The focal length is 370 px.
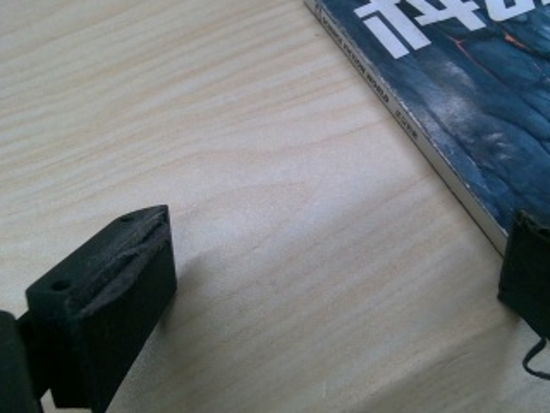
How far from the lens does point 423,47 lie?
130 millimetres

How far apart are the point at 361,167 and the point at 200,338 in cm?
6.7

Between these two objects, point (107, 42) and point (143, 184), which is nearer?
point (143, 184)

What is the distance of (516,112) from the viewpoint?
0.114 metres

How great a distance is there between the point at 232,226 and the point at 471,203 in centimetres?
6.9

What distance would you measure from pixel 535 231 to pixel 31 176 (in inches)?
5.50

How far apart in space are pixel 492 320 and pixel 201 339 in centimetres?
7.4

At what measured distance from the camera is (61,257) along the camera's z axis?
10.9 centimetres

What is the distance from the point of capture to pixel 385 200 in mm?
109

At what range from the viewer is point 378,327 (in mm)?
93

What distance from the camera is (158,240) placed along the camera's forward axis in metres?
0.082

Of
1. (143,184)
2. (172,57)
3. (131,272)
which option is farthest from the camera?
(172,57)

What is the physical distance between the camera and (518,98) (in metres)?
0.116

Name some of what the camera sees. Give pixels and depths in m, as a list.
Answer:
- magazine [542, 95]: 0.116 m

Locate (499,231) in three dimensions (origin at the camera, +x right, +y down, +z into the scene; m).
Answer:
(0.061, 0.007, 0.097)

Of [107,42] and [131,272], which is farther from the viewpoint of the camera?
[107,42]

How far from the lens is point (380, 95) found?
0.126 metres

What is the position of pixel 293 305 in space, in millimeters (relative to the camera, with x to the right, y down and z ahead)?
(5, 26, 97)
